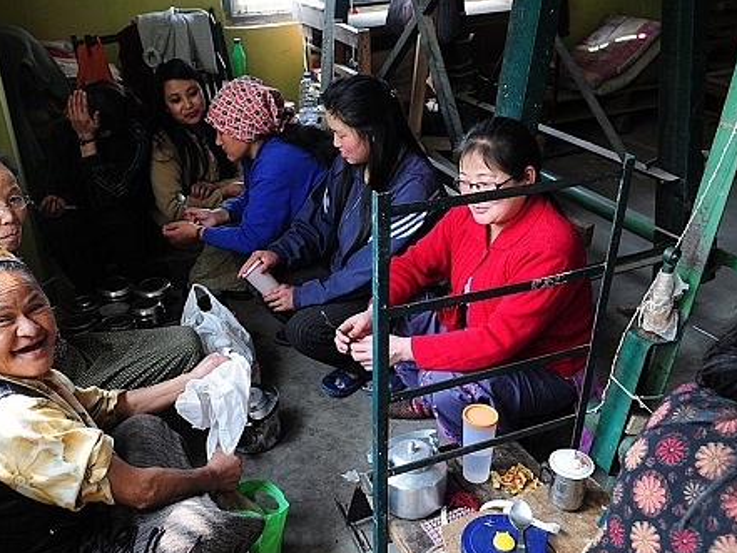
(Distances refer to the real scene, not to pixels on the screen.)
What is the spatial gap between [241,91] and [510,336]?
6.20 feet

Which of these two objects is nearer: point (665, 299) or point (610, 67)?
point (665, 299)

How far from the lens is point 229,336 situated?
284 centimetres

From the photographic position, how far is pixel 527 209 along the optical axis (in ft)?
7.31

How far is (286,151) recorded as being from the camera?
10.8 ft

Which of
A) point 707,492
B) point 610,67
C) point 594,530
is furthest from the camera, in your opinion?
point 610,67

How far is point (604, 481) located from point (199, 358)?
153 centimetres

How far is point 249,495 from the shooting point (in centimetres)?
220

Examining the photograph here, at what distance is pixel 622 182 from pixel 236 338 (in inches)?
66.7

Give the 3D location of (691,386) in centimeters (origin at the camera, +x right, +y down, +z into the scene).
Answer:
(50, 17, 109)

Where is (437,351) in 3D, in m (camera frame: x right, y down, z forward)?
(0.21, 0.24, 2.19)

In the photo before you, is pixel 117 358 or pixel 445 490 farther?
pixel 117 358

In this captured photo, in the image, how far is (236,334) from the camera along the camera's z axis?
2902 millimetres

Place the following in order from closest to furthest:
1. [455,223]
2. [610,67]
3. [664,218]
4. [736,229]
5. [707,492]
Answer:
[707,492], [455,223], [664,218], [736,229], [610,67]

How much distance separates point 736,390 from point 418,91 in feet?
11.5

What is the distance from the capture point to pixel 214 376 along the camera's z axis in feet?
7.51

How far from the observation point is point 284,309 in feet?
10.2

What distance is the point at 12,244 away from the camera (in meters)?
2.29

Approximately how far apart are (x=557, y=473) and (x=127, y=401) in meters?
1.36

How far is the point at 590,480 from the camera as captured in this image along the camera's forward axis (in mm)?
2035

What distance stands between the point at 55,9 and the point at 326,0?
2.19 m

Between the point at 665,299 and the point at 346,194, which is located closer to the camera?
the point at 665,299

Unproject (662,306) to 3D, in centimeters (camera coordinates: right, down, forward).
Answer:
(83, 9, 199)
